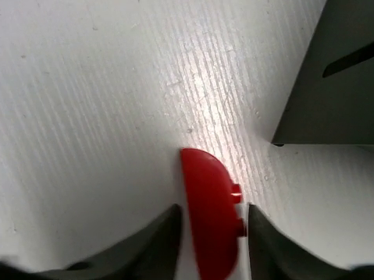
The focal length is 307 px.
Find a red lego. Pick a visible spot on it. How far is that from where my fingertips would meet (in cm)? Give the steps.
Where the fingertips would meet: at (213, 211), depth ≈ 14.9 cm
Red lego: at (209, 220), depth ≈ 15.1 cm
Ahead = object depth − fingertip depth = 15.1 − 14.9 = 0.2 cm
Right of the fingertips ≈ -0.2 cm
Down from the fingertips ≈ 0.4 cm
Total distance = √(ahead² + right² + down²) = √(0.2² + (-0.2)² + 0.4²) = 0.5 cm
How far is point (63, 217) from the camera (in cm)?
15.0
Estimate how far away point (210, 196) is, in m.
0.15
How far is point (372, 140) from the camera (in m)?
0.08
